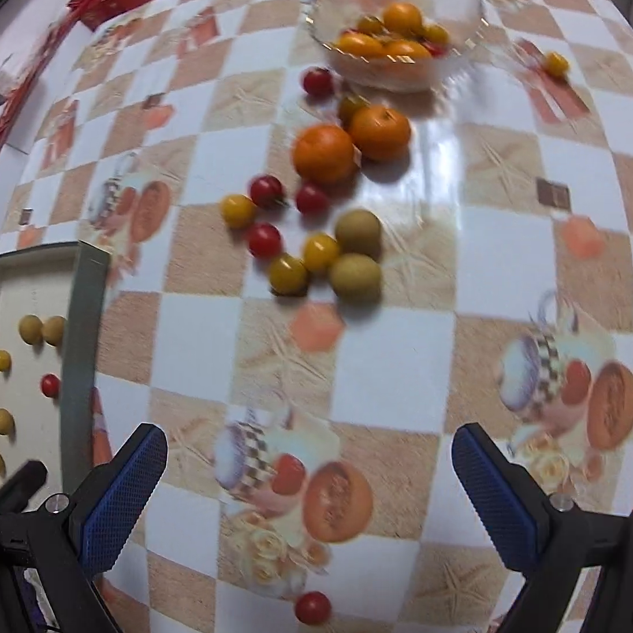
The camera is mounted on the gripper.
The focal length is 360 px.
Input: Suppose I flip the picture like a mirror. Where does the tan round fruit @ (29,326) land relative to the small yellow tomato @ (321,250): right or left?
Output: Right
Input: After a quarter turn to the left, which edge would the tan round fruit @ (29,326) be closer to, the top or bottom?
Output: Bottom
